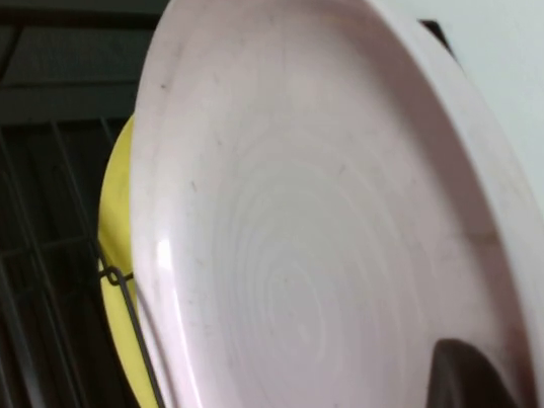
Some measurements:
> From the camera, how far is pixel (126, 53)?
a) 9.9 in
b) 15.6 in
b
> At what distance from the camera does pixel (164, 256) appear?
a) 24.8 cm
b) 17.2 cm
a
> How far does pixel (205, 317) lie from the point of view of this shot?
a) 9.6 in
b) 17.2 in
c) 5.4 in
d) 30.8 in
a
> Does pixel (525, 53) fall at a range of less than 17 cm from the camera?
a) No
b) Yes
a
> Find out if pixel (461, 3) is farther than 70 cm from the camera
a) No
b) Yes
a
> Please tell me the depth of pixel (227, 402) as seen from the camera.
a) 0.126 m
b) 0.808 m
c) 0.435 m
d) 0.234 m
d
